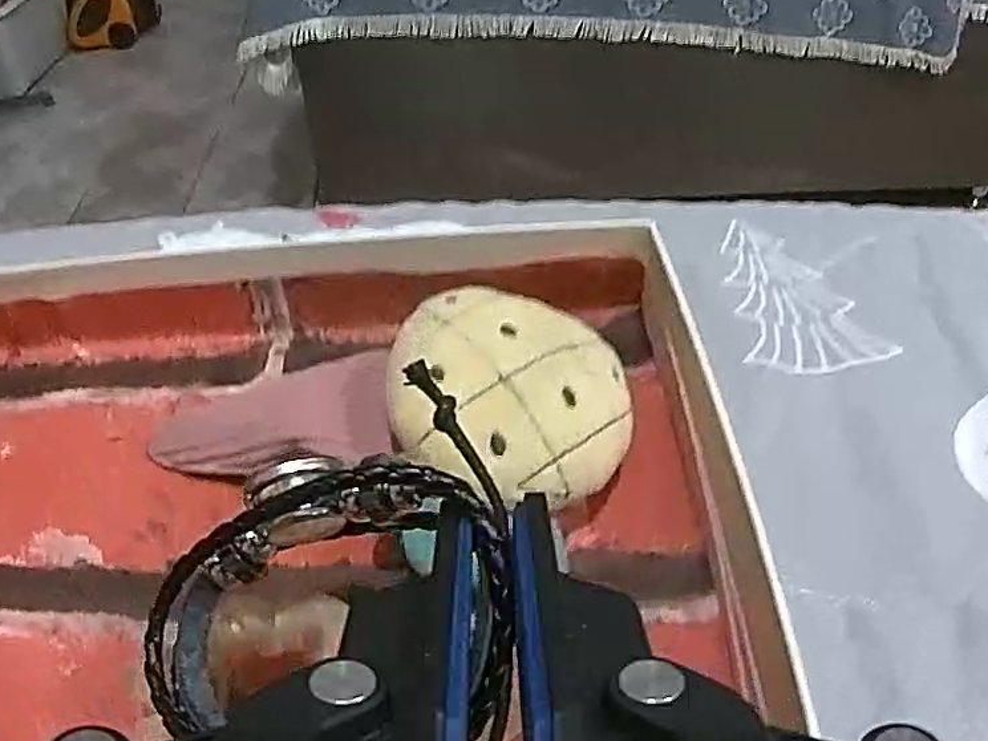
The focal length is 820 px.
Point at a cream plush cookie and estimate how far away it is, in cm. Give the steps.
Location: (535, 384)
Edge pixels: (393, 343), (627, 447)
Size in the image = √((627 - 393)² + (447 - 343)²) = 256 px
Physical size ≈ 6.2 cm
Distance from the camera = focal length × physical size / size in the image = 820 × 6.2 / 256 = 19.9 cm
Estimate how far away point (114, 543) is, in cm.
20.2
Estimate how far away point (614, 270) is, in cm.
25.4
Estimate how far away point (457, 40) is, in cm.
133.6
